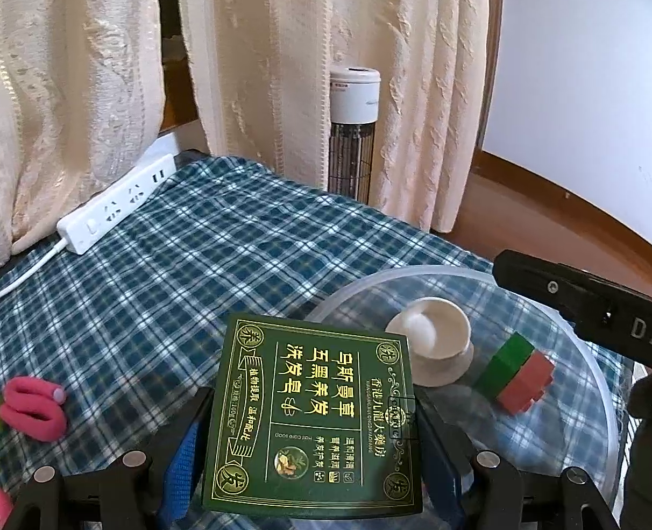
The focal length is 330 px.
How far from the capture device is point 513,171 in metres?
2.123

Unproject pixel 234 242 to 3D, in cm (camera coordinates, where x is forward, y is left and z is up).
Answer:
(31.4, 8.8, 2.3)

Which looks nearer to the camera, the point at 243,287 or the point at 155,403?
the point at 155,403

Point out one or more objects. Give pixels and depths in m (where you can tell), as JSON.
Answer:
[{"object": "clear round plastic tray", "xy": [569, 433]}, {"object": "overturned white cup", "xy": [433, 346], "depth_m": 0.198}, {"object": "white power strip", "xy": [115, 203], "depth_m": 0.338}]

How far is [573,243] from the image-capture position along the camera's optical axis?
166.9 cm

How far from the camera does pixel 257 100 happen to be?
484 mm

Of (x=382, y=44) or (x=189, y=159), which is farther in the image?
(x=382, y=44)

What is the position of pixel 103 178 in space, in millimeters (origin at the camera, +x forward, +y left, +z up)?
(307, 248, 106)

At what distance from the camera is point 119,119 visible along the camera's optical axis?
0.280 metres

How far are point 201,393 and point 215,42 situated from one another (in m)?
0.528

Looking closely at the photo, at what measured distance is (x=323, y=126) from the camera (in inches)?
19.72

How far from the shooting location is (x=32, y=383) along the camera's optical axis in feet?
0.548

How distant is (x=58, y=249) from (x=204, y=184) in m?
0.203

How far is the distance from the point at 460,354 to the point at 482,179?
7.626ft

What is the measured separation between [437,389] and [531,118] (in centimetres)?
241.6

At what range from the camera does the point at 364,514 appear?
0.239 ft

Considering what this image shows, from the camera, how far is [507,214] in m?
1.829

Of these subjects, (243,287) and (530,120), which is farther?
(530,120)
